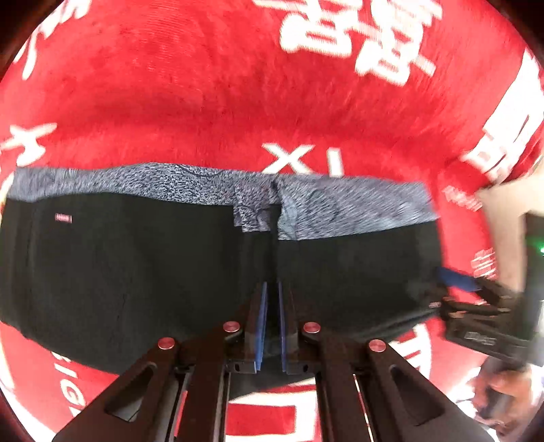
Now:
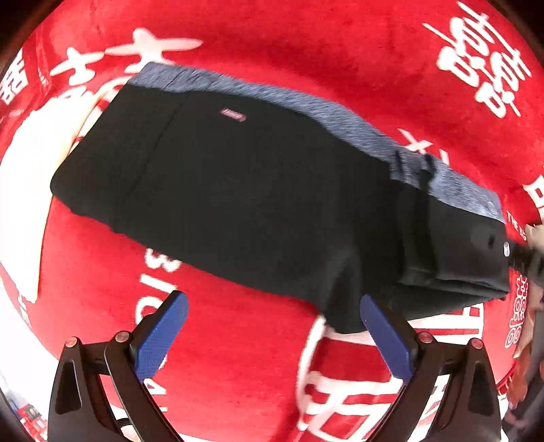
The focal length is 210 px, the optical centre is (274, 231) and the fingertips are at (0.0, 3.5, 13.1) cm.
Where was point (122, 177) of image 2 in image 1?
[18, 291]
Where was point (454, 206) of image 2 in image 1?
[331, 237]
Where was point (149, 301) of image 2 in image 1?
[67, 383]
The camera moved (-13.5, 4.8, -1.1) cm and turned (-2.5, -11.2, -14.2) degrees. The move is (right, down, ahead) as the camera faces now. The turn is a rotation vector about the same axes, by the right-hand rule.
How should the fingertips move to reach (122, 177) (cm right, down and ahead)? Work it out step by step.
Same point in image 1: (18, 291)
Lens distortion: too large to triangulate
Depth ≈ 16.4 cm
Right of the camera ≈ -15.1 cm
Down from the camera ≈ -5.3 cm
Offset = (right, down, depth) − fingertips = (-15.1, -5.3, 16.4) − (0.0, 3.5, 13.1) = (-15.1, -8.8, 3.3) cm
Between the fingers? no
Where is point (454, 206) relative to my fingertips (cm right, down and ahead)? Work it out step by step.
Same point in image 1: (331, 237)
Lens distortion: too large to triangulate
Depth ≈ 17.7 cm
Right of the camera ≈ 21.0 cm
Down from the camera ≈ -2.9 cm
Offset = (right, down, depth) − fingertips = (21.0, -2.9, 17.7) − (0.0, 3.5, 13.1) = (21.0, -6.4, 4.6) cm
Between the fingers? no
